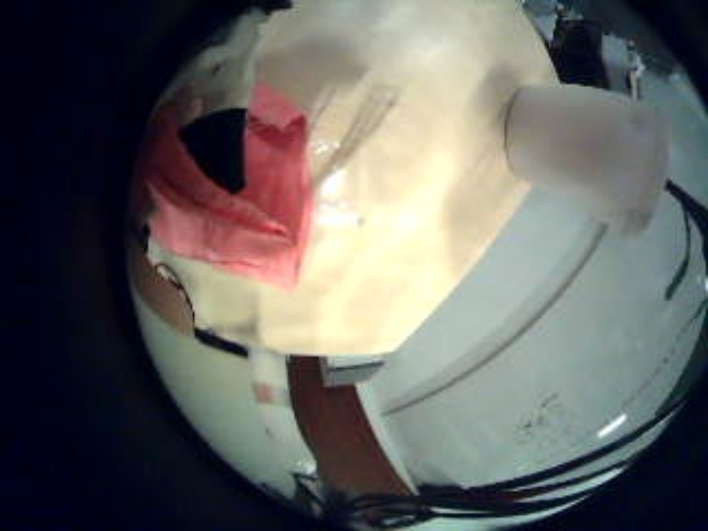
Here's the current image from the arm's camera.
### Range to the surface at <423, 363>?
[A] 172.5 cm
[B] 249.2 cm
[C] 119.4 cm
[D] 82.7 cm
D

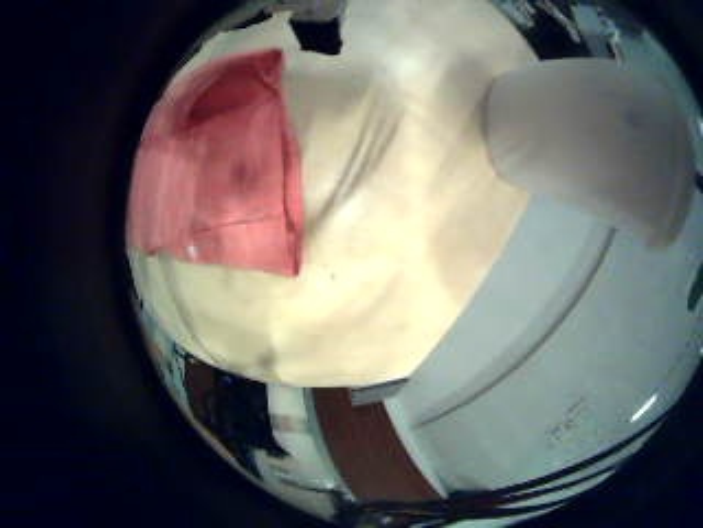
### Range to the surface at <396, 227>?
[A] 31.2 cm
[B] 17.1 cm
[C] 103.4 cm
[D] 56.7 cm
B

